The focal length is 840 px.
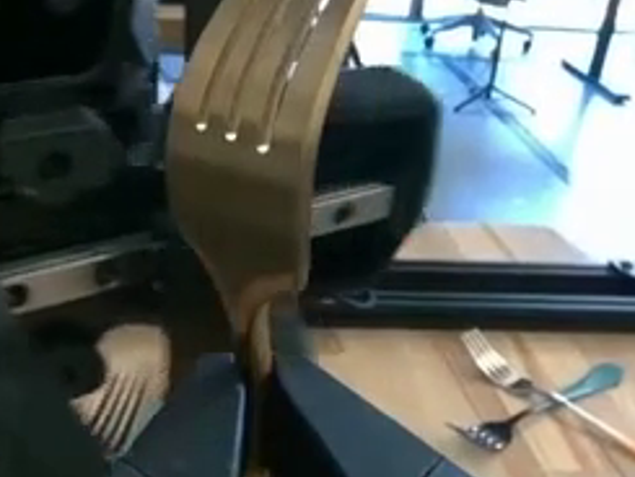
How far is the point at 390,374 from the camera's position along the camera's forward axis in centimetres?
57.7

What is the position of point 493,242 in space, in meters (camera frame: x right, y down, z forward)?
(0.150, 0.004, 0.767)

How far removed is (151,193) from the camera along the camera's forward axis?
0.173 metres

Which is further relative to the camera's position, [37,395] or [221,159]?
[37,395]

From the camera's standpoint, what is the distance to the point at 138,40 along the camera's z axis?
16.7 cm

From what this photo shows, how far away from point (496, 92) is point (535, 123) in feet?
1.218

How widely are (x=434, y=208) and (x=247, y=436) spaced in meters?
2.940

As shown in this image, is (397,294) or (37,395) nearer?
(37,395)

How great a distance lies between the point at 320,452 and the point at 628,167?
148.79 inches

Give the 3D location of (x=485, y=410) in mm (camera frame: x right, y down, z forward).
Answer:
(104, 109, 555)

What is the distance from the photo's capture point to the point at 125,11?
16.0 cm

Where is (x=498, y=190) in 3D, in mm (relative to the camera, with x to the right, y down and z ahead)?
(647, -175, 3224)

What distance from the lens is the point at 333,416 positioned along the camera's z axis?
8.7 cm

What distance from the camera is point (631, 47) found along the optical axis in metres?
4.525

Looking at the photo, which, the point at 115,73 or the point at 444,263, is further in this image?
the point at 444,263

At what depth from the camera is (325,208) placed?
19.5 cm

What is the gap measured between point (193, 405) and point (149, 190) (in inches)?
3.64

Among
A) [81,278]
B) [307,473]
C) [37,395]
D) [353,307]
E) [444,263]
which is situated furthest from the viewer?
[444,263]

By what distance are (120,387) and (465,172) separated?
2.924 meters

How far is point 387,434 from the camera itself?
0.083m

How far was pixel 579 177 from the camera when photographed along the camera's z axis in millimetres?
3476

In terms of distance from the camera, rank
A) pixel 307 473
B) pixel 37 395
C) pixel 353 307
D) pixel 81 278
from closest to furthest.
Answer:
pixel 307 473
pixel 37 395
pixel 81 278
pixel 353 307

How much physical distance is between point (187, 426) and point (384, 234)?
0.139m
